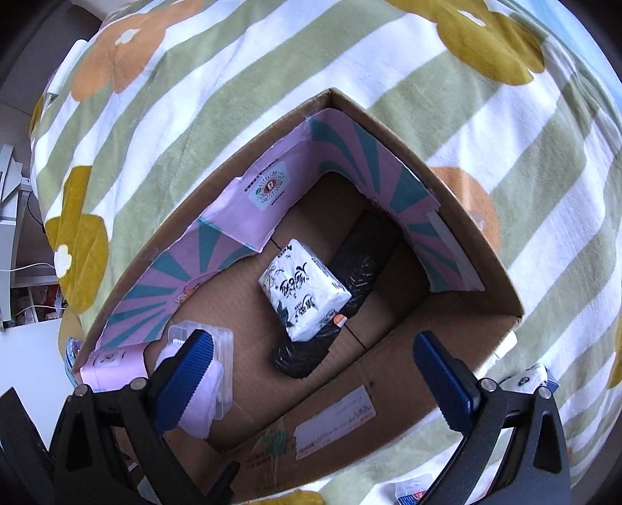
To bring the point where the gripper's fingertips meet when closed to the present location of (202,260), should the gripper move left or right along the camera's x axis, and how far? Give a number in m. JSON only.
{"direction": "left", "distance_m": 0.076}

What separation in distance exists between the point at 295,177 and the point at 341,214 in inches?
2.12

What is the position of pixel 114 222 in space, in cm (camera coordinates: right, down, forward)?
(-22.9, -4.2, 20.8)

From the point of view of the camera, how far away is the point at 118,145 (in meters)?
0.213

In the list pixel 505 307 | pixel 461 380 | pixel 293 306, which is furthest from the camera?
pixel 293 306

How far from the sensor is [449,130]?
0.173 m

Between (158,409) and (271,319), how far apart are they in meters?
0.143

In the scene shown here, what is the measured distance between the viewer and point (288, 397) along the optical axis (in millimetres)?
194

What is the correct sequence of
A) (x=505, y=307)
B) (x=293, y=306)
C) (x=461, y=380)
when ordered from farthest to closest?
(x=293, y=306) > (x=505, y=307) > (x=461, y=380)

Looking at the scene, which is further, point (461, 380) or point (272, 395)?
point (272, 395)

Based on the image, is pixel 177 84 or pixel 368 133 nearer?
pixel 368 133

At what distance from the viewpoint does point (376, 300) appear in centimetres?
19.1

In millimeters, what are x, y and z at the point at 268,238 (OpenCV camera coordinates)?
(-33, -16, 188)

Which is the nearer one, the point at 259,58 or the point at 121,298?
the point at 121,298

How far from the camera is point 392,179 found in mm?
130

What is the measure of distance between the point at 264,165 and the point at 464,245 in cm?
11.8

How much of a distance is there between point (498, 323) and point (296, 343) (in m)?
0.141

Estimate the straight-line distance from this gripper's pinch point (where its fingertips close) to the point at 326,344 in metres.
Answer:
0.056

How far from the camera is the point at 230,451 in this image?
19.1cm

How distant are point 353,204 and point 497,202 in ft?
0.474

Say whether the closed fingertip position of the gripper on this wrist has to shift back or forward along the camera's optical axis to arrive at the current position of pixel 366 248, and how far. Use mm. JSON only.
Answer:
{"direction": "forward", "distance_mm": 42}

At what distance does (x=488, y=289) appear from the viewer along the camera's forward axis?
11.3cm

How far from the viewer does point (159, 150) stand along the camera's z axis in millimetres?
200

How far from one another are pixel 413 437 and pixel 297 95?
35.3cm

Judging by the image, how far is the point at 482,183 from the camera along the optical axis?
173 millimetres

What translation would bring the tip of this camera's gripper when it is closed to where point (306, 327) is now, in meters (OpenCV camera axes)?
(-0.004, 0.010, 0.029)

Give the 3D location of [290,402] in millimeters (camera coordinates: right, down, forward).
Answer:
(-18, 134, 195)
